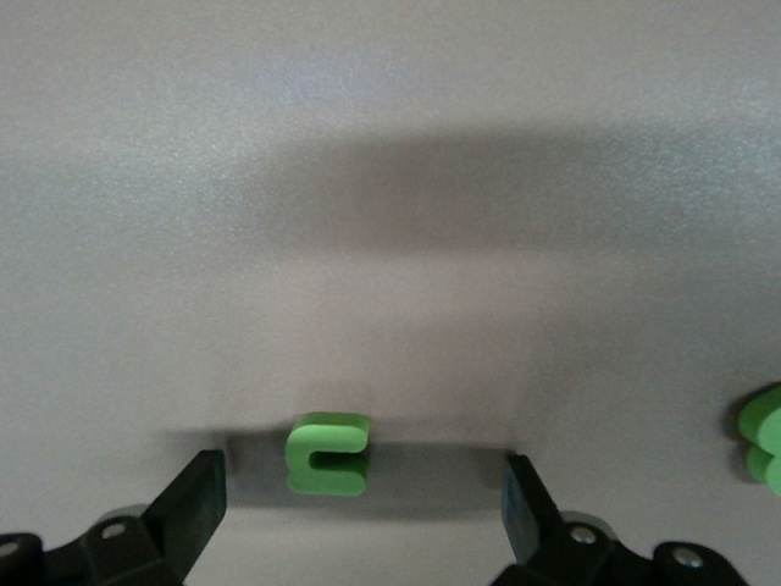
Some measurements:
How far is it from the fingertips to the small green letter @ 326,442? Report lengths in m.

Approximately 0.035 m

